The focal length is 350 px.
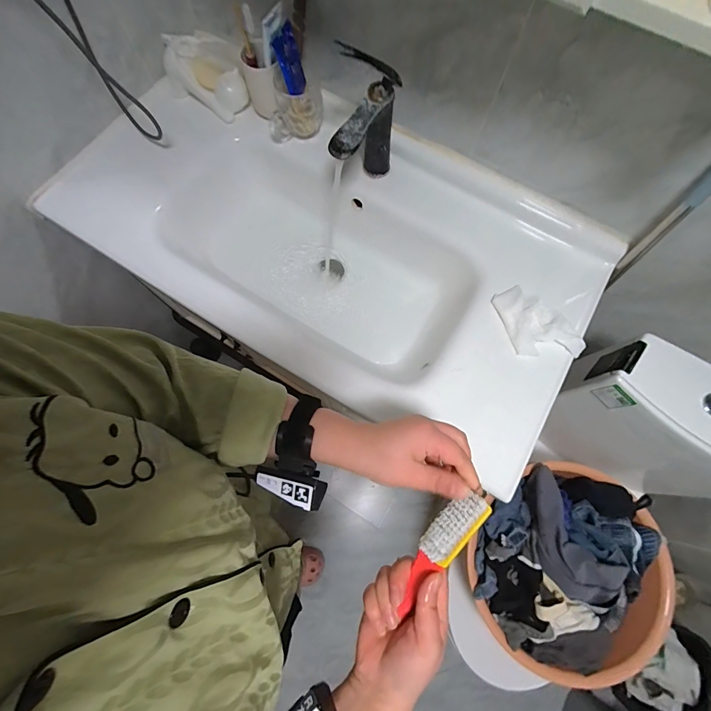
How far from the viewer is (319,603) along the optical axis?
1.161 metres

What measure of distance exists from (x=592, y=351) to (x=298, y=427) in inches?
29.48

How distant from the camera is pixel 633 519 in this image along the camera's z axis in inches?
27.86

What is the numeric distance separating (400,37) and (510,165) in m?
0.269

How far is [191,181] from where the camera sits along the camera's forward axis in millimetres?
691

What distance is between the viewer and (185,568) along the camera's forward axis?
0.240 meters

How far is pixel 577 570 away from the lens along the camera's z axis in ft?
1.978

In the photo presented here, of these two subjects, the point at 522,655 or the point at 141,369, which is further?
the point at 522,655

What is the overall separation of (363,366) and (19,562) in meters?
0.444

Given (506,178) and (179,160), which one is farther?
(179,160)

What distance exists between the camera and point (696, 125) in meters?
0.427

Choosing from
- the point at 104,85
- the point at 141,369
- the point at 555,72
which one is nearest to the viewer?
the point at 141,369

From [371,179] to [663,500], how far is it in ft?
3.577

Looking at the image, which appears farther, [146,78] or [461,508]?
[146,78]

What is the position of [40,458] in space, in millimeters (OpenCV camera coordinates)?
(-172, 57, 192)

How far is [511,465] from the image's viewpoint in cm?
50.9

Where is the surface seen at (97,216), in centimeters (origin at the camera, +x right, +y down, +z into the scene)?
(-48.7, -26.1, 66.1)

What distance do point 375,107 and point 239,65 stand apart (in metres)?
0.342

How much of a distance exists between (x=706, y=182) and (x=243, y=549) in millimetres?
686

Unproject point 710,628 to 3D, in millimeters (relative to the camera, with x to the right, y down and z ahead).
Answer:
(975, 750, 965)

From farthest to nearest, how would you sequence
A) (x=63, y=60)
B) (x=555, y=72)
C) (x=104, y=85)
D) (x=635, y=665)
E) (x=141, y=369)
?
1. (x=635, y=665)
2. (x=104, y=85)
3. (x=63, y=60)
4. (x=555, y=72)
5. (x=141, y=369)

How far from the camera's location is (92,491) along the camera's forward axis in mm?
212

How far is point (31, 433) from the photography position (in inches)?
7.39
